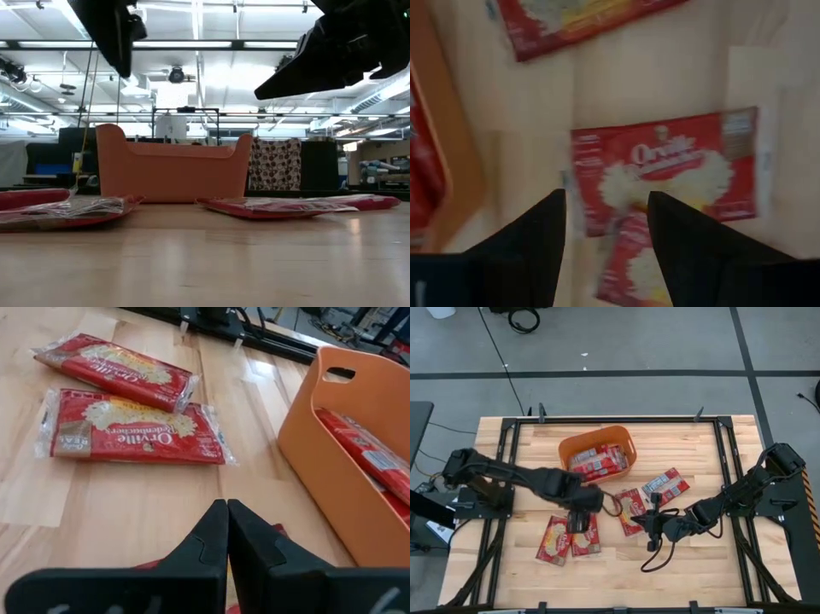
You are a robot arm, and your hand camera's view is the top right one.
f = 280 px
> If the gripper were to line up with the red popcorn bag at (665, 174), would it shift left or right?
right
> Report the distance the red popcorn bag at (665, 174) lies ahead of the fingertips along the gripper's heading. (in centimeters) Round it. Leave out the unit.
14
